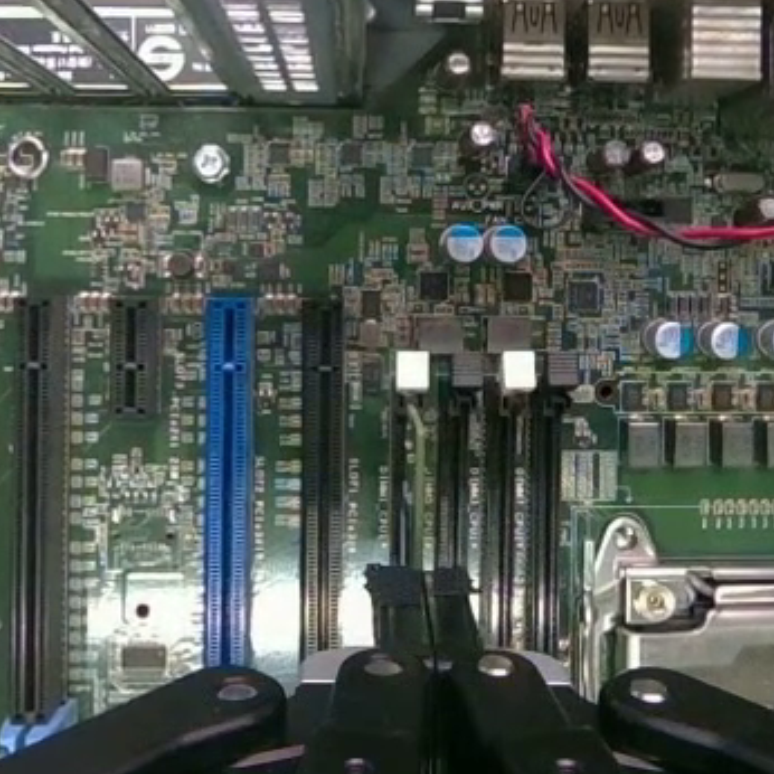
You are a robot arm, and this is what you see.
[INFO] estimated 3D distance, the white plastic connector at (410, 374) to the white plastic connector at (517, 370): 22 mm
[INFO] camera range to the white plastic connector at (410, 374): 179 mm
